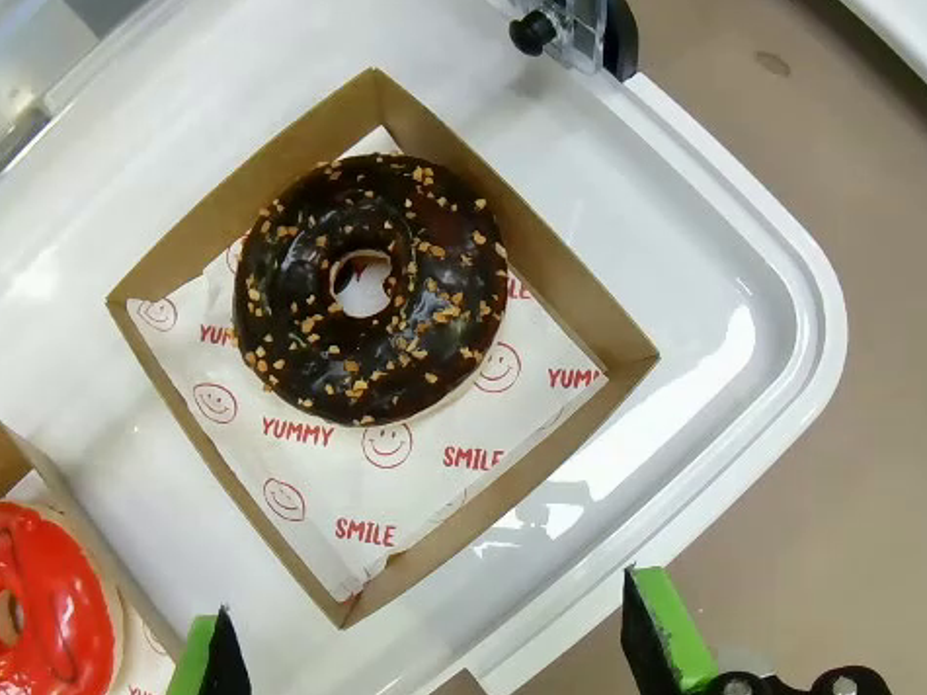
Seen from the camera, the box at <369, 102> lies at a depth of 24 centimetres.
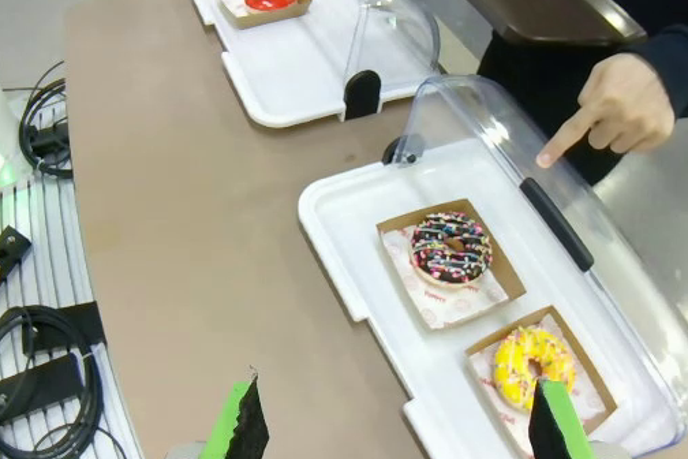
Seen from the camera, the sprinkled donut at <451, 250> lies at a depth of 55 centimetres.
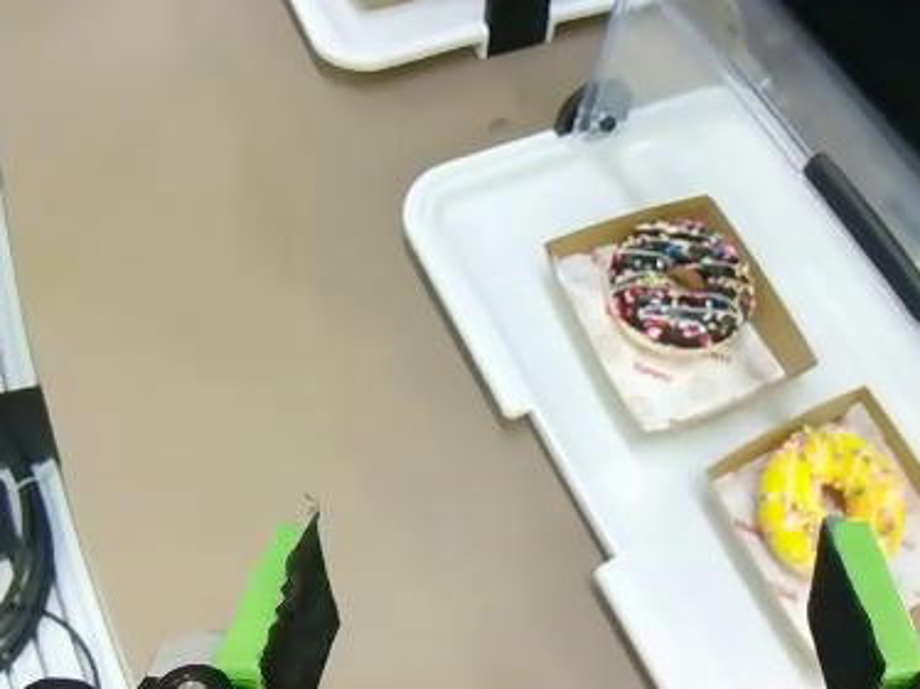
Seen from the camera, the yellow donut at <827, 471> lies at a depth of 50 centimetres.
